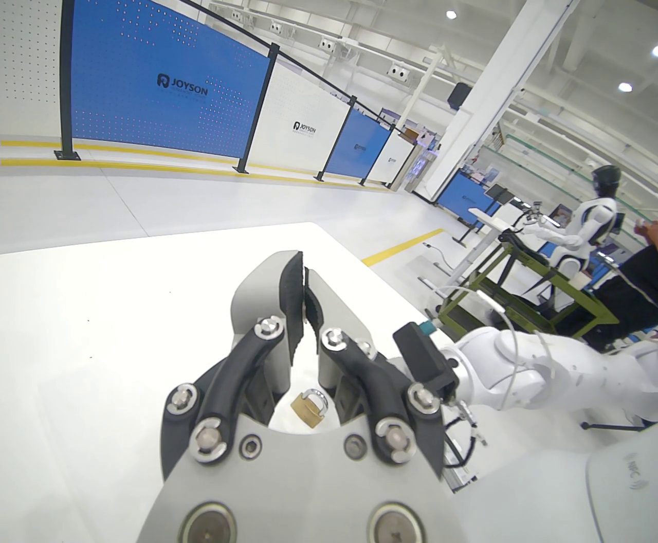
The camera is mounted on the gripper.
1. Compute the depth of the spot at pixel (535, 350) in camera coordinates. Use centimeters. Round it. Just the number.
30
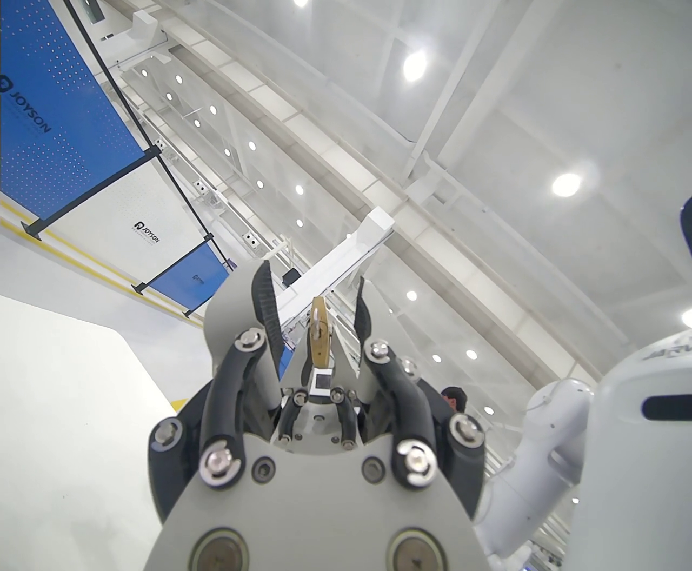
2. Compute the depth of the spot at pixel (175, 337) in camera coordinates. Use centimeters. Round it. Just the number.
307
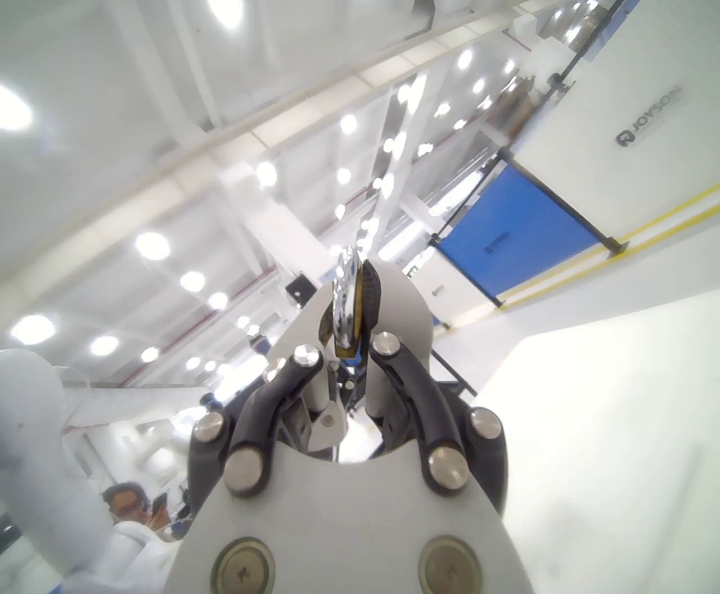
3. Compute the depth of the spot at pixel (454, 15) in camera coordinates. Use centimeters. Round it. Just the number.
433
